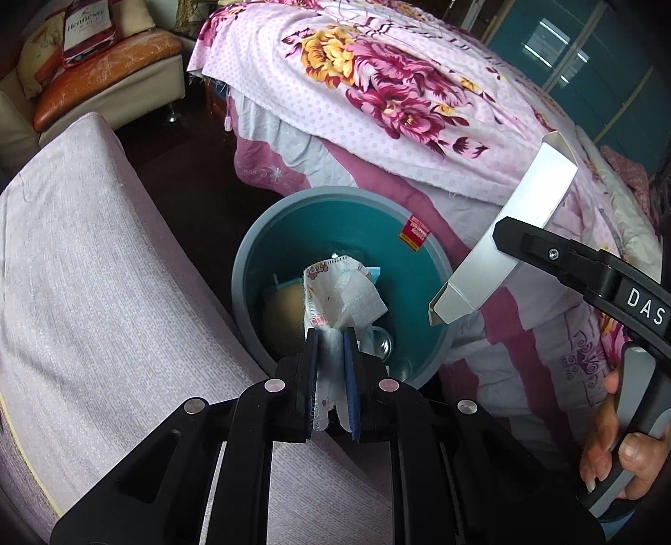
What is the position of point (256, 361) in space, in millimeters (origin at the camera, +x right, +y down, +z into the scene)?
(-58, 72, 196)

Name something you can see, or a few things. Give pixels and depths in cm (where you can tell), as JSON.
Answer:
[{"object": "bin", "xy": [252, 268], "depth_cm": 24.2}, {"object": "wrapper", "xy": [340, 293]}]

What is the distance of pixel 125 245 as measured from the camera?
150mm

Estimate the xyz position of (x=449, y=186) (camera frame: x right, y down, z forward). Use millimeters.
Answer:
(128, -91, 239)

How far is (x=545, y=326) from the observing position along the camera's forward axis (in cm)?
23.9

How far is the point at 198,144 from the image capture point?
2.836ft

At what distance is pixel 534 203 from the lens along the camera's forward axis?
0.328 ft

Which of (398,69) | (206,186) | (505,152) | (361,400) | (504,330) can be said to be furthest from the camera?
(206,186)

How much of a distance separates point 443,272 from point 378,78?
0.779 feet

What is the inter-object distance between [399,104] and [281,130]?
10.77 inches

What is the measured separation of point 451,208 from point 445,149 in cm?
7.6

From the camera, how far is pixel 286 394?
0.08 m

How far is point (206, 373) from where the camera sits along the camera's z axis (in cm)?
13.4

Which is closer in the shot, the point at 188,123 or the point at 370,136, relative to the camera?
the point at 370,136

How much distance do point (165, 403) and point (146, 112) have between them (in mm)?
1107

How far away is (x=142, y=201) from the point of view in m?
0.20

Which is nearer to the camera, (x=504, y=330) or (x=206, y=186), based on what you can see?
(x=504, y=330)

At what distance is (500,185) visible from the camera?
0.21m
